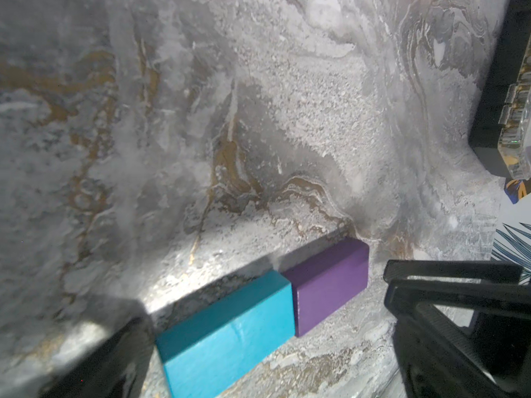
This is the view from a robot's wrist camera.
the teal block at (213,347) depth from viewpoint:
9.9 cm.
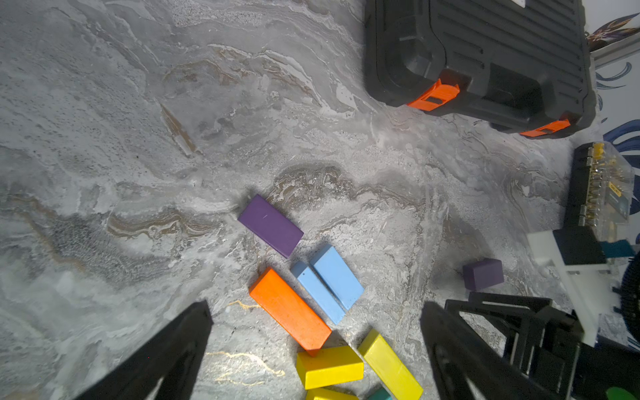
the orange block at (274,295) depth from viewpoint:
20.9 cm.
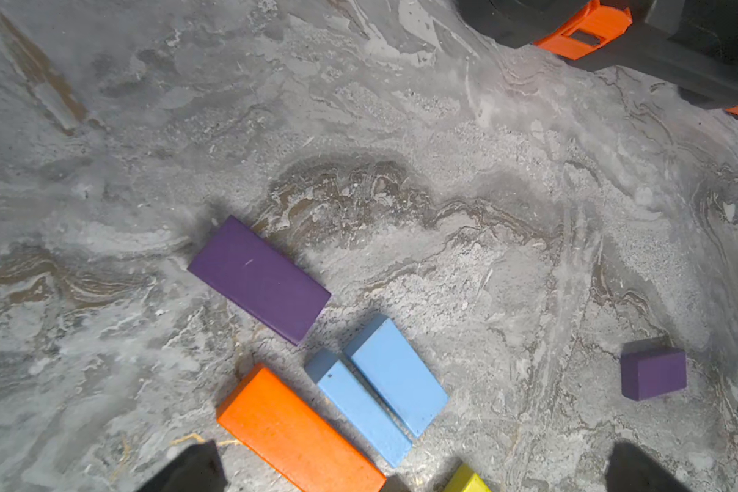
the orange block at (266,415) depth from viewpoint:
19.0 cm.
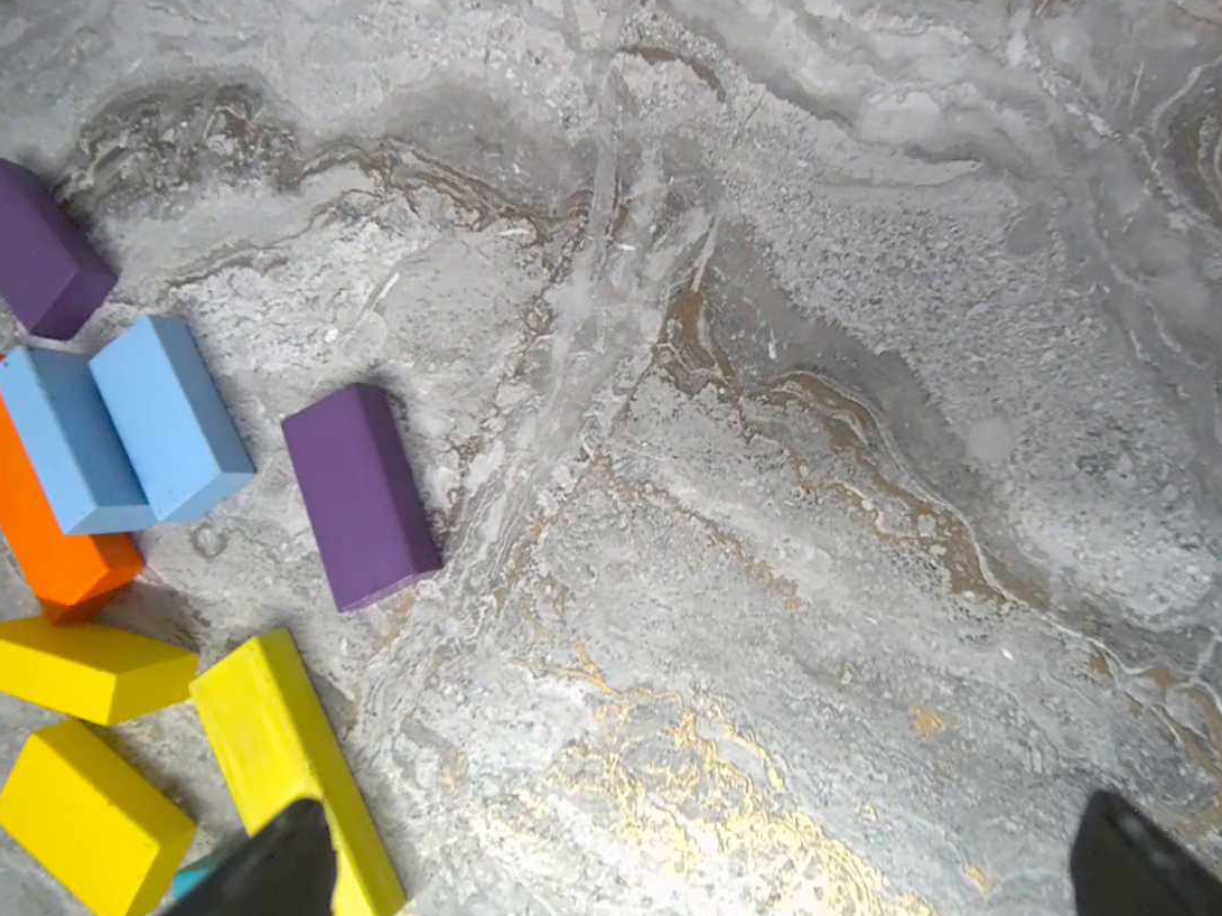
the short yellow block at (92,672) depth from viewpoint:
22.7 cm.
